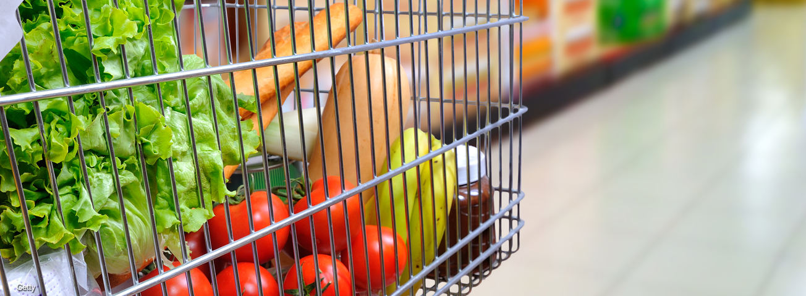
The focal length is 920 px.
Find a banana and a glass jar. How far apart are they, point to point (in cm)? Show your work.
Banana: at (399, 184), depth: about 96.1 cm
Glass jar: at (468, 214), depth: about 97.6 cm
Difference in the image plane: about 8.0 cm
Depth difference = 97.6 - 96.1 = 1.5 cm
Total distance = sqrt(difference in the image plane^2 + depth difference^2) = sqrt(8.0^2 + 1.5^2) = 8.1 cm
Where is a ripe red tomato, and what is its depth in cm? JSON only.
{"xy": [244, 227], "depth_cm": 85.0}
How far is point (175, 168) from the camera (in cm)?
72.6
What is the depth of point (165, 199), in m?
0.727
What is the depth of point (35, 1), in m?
0.690
